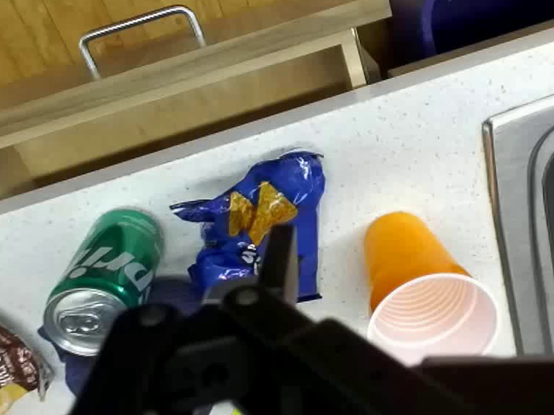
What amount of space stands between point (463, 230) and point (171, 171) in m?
0.258

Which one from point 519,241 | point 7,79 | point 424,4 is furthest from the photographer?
point 7,79

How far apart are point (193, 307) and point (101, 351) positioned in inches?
13.12

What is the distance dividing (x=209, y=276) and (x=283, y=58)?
21.8cm

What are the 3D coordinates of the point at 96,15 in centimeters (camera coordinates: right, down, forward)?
(-37.2, -40.1, 115.1)

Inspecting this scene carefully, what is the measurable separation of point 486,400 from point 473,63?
1.213 feet

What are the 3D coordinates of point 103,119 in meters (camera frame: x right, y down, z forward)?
(-0.171, -0.088, 0.552)

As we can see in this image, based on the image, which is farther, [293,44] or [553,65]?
[293,44]

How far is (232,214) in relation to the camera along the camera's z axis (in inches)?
14.98

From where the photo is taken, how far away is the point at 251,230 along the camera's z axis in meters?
0.392

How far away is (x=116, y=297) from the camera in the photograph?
1.160ft

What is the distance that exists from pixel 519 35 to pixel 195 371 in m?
0.423

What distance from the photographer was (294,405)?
0.100 meters

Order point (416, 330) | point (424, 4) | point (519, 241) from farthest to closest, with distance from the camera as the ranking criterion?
point (424, 4) → point (519, 241) → point (416, 330)

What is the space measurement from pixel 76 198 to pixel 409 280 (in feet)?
0.852

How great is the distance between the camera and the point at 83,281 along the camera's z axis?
35.2cm

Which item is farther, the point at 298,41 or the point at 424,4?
the point at 424,4

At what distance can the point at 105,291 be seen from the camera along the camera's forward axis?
35.1 cm

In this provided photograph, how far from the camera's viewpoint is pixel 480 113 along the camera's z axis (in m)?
0.419

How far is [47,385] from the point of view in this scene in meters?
0.510

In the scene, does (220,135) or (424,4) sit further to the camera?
(424,4)

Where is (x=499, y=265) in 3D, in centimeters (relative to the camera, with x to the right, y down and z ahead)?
(21.1, 5.5, 49.1)

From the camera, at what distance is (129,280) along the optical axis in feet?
1.222
